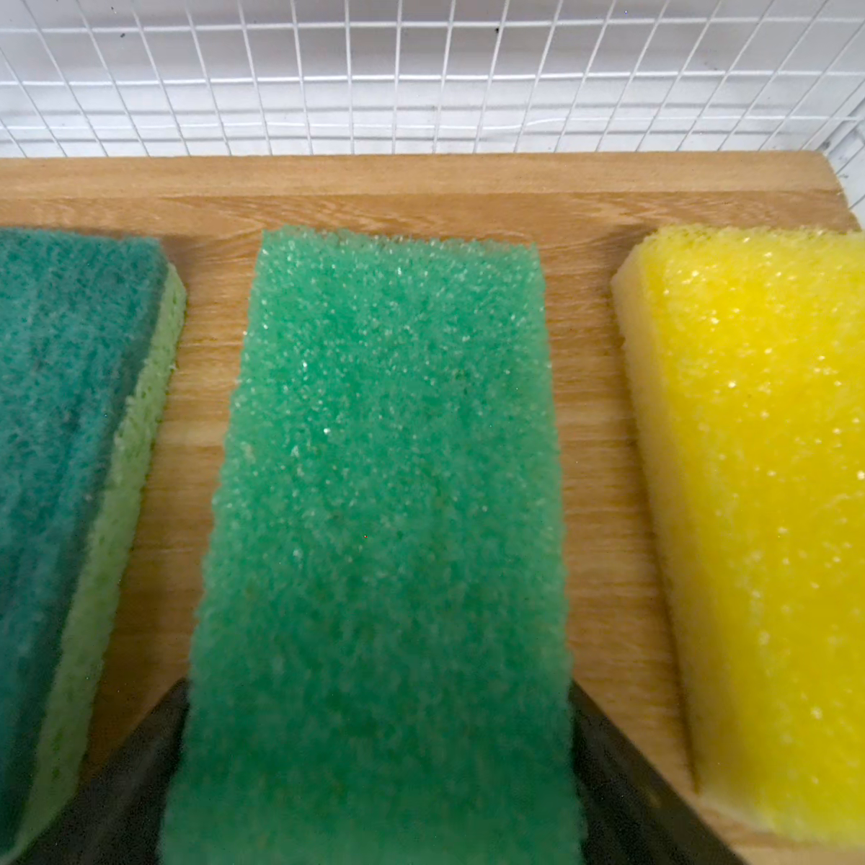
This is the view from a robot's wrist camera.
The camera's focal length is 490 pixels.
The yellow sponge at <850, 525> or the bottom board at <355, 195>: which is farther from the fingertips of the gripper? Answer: The bottom board
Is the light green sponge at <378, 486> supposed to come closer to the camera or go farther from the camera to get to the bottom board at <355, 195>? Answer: Farther
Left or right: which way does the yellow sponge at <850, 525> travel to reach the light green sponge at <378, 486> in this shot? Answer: Left
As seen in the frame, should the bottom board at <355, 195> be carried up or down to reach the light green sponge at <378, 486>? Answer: Down
